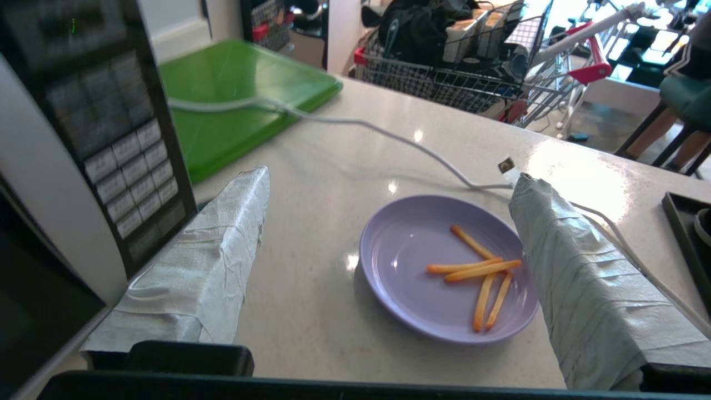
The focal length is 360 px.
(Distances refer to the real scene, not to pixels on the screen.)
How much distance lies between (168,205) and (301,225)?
0.16 metres

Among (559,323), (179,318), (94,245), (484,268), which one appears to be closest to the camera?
(179,318)

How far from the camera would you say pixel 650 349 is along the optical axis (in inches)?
2.62

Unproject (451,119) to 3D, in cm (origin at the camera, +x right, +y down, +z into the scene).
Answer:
(18.5, -15.7, 68.9)

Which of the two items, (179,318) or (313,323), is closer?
(179,318)

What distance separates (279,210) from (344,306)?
0.16 meters

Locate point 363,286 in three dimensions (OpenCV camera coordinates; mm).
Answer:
(8, 93, 391)

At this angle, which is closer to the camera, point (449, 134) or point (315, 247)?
point (315, 247)

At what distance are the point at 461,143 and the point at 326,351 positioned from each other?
1.443 ft

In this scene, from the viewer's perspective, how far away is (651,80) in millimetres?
2391

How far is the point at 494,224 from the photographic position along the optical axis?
45.7 cm

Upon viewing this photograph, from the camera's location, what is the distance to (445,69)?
44.80 inches

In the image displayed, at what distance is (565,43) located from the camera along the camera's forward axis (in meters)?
1.12

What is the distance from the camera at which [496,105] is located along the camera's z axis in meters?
1.15

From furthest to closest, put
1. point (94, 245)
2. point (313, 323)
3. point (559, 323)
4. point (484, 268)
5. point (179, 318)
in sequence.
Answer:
point (484, 268) → point (313, 323) → point (94, 245) → point (559, 323) → point (179, 318)

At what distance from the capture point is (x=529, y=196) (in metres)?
0.12

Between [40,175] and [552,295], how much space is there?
0.25 m

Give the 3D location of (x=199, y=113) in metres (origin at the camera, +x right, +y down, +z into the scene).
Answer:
(-0.252, -0.141, 0.576)

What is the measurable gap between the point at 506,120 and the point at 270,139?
898 millimetres

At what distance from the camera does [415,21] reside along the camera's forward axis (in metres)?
1.11

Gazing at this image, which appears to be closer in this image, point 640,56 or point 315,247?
point 315,247

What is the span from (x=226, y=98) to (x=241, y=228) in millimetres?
581

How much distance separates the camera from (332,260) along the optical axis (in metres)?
0.41
